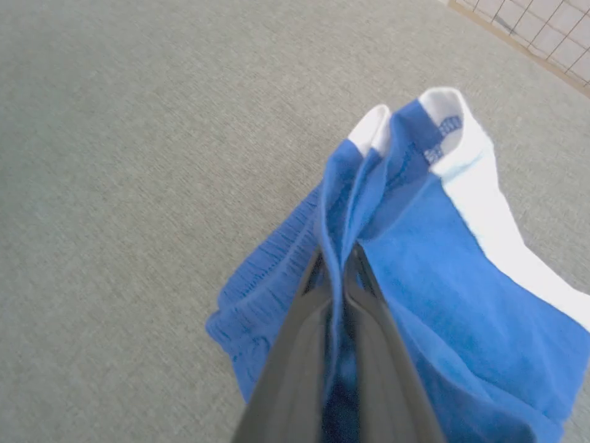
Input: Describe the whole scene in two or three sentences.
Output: A dark gripper reaches in from the bottom of the view and pinches a piece of blue fabric with white edging. The fabric is bunched up where it is gripped and rests on a plain greyish surface. A light area with a grid of lines shows in the top right corner.
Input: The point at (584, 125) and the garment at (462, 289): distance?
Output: ~18.8 centimeters
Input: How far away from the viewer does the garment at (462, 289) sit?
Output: That's 14.0 centimeters.
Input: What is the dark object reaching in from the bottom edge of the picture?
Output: The gripper's fingers
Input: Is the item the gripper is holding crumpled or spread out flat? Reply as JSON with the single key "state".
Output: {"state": "crumpled"}
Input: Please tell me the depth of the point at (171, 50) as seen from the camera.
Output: 22.1 centimeters.
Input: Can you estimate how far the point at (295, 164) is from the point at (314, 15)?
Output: The distance is about 13.4 centimeters.
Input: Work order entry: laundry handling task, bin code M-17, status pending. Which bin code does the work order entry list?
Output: The bin code listed is M-17.
